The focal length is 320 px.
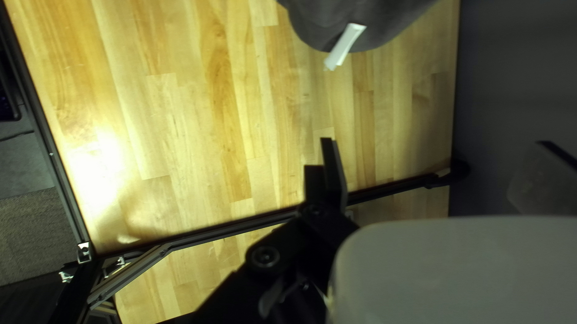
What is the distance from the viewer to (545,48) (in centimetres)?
52.3

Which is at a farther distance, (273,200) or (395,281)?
(273,200)

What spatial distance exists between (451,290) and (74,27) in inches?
22.12

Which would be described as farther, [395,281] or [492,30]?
[492,30]

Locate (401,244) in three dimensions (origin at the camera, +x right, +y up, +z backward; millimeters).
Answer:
(26, -18, -71)

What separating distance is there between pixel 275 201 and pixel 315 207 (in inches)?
20.43

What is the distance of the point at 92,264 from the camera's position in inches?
20.69

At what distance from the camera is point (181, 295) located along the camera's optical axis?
0.606 meters

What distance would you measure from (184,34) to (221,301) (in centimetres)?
49.9

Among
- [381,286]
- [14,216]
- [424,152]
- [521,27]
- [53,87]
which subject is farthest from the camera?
[14,216]

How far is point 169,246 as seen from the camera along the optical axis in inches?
22.09

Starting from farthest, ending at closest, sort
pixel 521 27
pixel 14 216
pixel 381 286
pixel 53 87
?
pixel 14 216, pixel 521 27, pixel 53 87, pixel 381 286

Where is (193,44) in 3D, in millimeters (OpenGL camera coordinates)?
(-150, 191, -504)

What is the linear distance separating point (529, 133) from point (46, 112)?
0.800m

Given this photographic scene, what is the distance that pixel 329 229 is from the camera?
0.312 ft

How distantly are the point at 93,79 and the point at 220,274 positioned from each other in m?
0.405

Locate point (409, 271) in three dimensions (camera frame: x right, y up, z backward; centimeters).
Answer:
(2.5, -2.2, -6.6)

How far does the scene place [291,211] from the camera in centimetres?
63.5

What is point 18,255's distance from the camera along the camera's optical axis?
3.975 ft

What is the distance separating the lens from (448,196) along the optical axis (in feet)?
2.509

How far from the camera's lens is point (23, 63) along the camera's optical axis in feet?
1.475

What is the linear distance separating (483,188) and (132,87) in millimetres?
713

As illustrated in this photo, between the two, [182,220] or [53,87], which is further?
[182,220]
